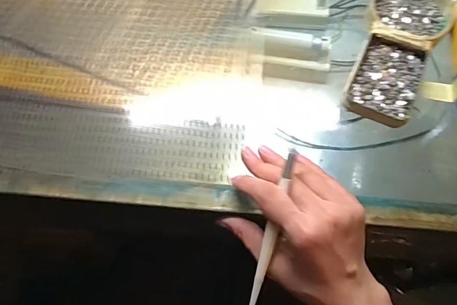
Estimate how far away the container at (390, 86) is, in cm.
36.1
